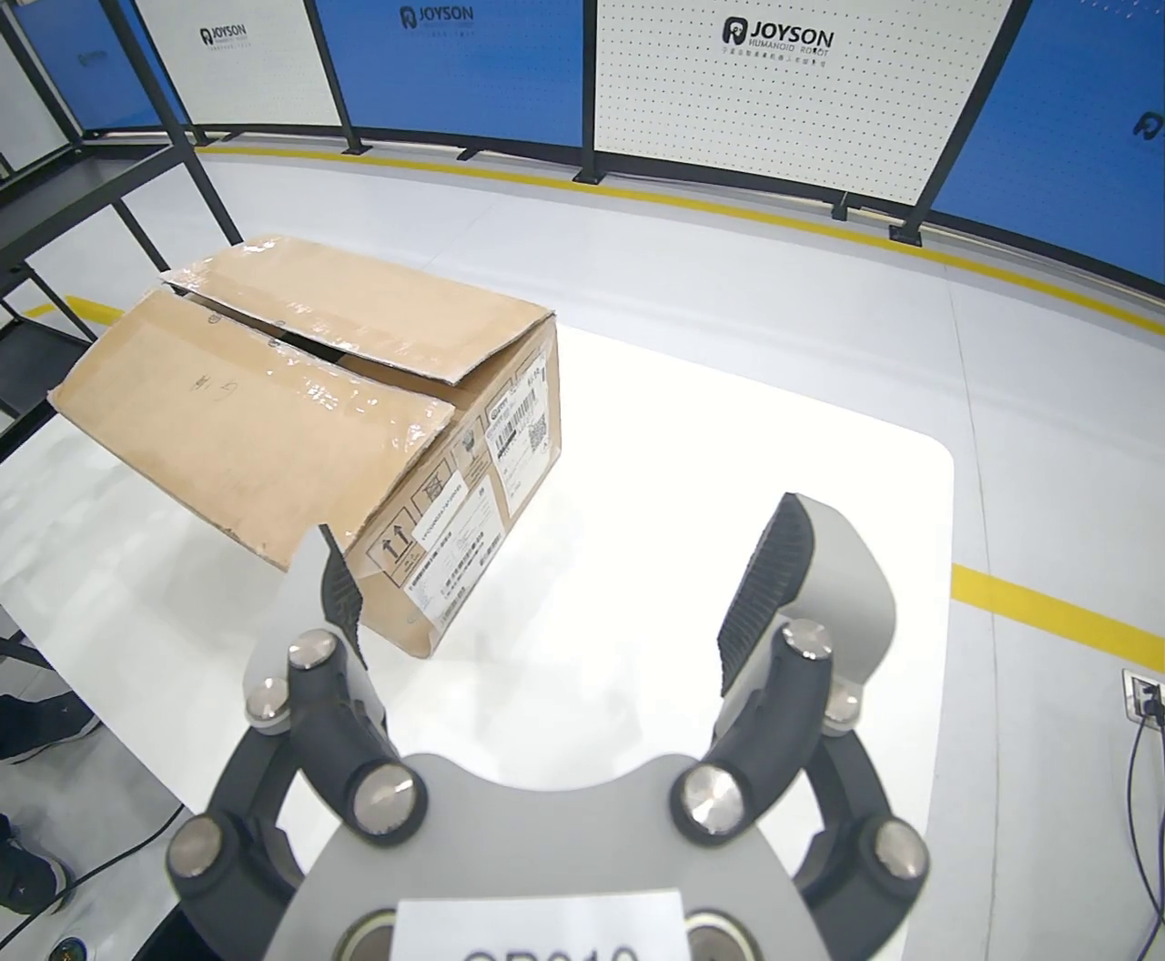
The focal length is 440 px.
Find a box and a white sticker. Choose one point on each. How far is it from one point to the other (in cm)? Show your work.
Box: pixel (382, 401), depth: about 27.2 cm
White sticker: pixel (641, 925), depth: about 4.5 cm
Offset across the image: about 16.1 cm
Depth offset = 27.2 - 4.5 = 22.7 cm
Distance = sqrt(offset across the image^2 + depth offset^2) = sqrt(16.1^2 + 22.7^2) = 27.8 cm
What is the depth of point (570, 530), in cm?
39.4
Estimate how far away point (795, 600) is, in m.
0.08
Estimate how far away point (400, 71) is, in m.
2.07
